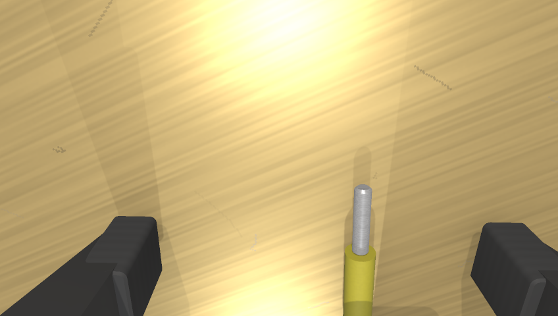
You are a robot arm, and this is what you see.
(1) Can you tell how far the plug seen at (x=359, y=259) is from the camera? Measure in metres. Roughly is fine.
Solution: 0.10 m
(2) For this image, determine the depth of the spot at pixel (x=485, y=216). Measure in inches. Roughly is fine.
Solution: 4 in
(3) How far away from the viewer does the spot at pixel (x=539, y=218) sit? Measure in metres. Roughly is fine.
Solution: 0.10 m
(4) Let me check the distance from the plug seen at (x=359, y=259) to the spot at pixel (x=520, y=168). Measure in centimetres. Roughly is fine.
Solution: 4 cm
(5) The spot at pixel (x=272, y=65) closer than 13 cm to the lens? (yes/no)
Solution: yes
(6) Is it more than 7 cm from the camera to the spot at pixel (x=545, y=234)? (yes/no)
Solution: yes
